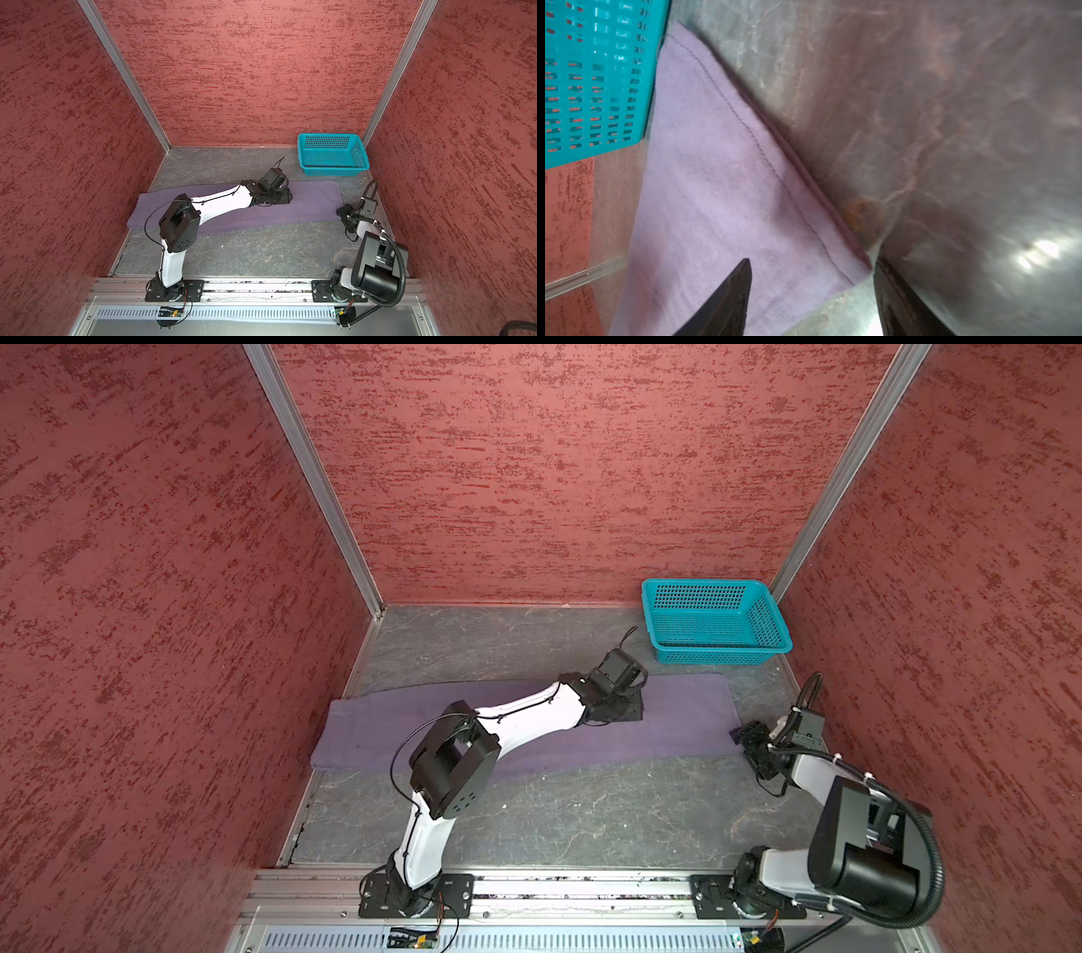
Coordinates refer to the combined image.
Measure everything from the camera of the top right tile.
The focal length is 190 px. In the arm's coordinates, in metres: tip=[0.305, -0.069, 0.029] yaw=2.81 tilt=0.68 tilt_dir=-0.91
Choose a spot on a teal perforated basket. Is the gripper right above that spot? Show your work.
Teal perforated basket: at (594, 76)
Spot straight below the gripper: (819, 265)
Offset right in the image ~ -0.204 m
Offset up in the image ~ 0.114 m
Image right, in the arm's axes = (cos(yaw), sin(yaw)) = (cos(2.81), sin(2.81)) = (-0.946, 0.326)
Image up, in the arm's axes = (-sin(yaw), cos(yaw)) = (-0.326, -0.946)
Move = offset right * image right + offset up * image up = -0.204 * (-0.946, 0.326) + 0.114 * (-0.326, -0.946) = (0.156, -0.174) m
Goal = tip + move = (0.305, -0.069) + (0.156, -0.174) = (0.461, -0.243) m
Length of the move = sqrt(0.156**2 + (-0.174)**2) = 0.234 m
Lined up (within 0.02 m)? 0.234 >= 0.02, so no
